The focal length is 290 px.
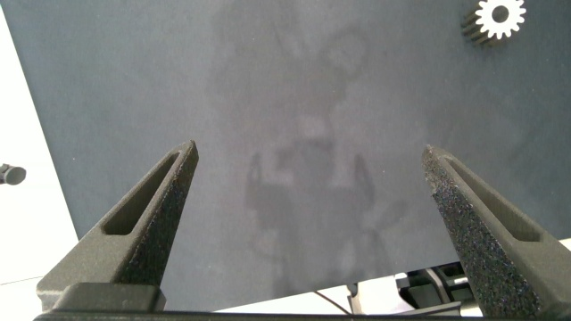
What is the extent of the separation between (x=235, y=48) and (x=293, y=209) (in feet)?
0.59

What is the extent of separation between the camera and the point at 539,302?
65mm

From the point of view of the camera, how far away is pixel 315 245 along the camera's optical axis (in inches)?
12.37

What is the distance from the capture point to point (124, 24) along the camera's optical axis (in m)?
0.30

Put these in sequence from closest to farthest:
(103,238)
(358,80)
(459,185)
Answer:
(103,238) < (459,185) < (358,80)

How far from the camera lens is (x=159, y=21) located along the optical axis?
30.0cm

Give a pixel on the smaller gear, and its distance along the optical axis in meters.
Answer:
[498,16], 0.266 meters

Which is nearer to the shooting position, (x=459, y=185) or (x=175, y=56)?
(x=459, y=185)

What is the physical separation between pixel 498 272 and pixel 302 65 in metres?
0.26

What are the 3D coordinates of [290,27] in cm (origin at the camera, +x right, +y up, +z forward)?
(0.5, 13.5, 29.3)

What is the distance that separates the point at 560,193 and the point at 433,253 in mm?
140

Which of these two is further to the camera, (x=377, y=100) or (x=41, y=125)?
(x=41, y=125)

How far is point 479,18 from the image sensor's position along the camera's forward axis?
25.9 cm

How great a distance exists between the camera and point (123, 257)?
69mm

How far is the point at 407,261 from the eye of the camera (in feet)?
1.01

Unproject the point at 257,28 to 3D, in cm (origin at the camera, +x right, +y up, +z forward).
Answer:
(-2.9, 13.5, 29.5)

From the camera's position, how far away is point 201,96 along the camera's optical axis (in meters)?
0.30

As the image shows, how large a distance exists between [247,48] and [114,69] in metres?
0.14
